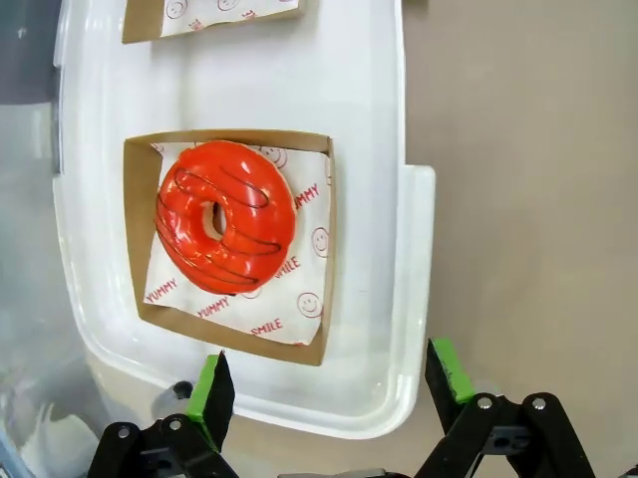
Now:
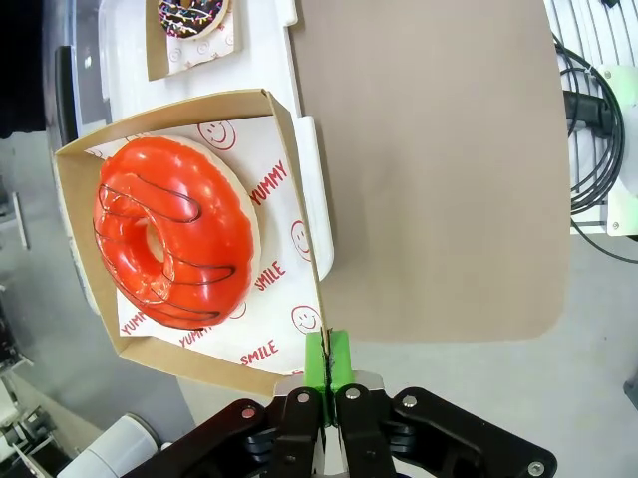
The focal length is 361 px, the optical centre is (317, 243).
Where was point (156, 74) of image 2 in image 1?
[137, 34]
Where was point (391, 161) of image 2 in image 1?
[536, 266]
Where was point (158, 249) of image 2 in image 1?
moved
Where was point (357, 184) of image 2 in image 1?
[473, 294]
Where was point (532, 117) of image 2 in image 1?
out of view
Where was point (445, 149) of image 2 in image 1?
[611, 261]
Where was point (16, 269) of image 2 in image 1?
out of view
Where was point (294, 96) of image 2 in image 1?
[403, 119]
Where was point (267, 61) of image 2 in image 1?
[351, 41]
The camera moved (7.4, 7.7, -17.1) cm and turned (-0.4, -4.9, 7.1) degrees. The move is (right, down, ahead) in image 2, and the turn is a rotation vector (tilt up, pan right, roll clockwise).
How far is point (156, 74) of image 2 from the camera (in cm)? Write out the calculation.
Match in image 1: (137, 34)
Lens distortion: too large to triangulate
Estimated depth ≈ 37.8 cm
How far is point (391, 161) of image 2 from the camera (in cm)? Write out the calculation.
Match in image 1: (536, 266)
Lens distortion: too large to triangulate
Estimated depth ≈ 34.8 cm
